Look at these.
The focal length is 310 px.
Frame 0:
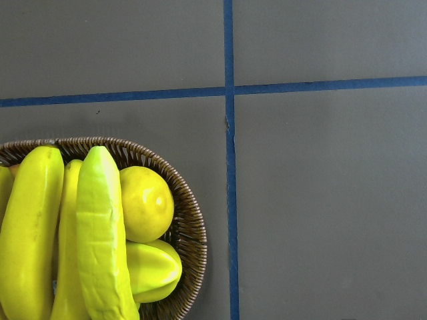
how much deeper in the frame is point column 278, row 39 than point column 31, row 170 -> 6.9 centimeters
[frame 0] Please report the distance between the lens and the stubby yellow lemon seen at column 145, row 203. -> 29.2 centimeters
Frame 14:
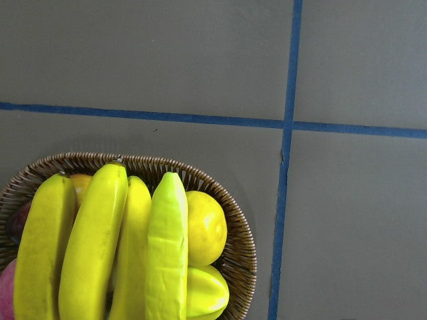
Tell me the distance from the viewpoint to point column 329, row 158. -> 36.0 centimeters
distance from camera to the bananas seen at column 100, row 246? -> 27.2 centimeters
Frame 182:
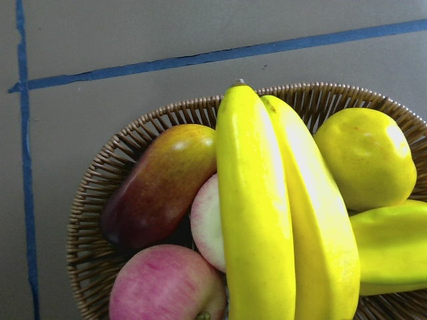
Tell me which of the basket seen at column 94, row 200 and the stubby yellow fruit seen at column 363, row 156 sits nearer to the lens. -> The stubby yellow fruit
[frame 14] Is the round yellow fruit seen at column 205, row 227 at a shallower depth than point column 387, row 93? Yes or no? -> Yes
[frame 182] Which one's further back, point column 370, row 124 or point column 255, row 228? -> Point column 370, row 124
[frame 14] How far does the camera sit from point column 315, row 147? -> 36.2 centimeters
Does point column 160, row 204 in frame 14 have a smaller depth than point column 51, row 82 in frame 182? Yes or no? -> Yes
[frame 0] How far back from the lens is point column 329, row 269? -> 34.7 centimeters
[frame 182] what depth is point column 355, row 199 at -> 21.1 centimeters
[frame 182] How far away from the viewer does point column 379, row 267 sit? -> 20.2 centimeters
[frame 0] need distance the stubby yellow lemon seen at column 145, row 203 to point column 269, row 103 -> 17.7 centimeters
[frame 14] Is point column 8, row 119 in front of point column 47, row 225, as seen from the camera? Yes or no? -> No
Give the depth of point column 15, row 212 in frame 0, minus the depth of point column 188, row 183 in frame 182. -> 3.7 centimeters
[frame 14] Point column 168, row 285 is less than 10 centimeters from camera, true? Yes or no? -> No
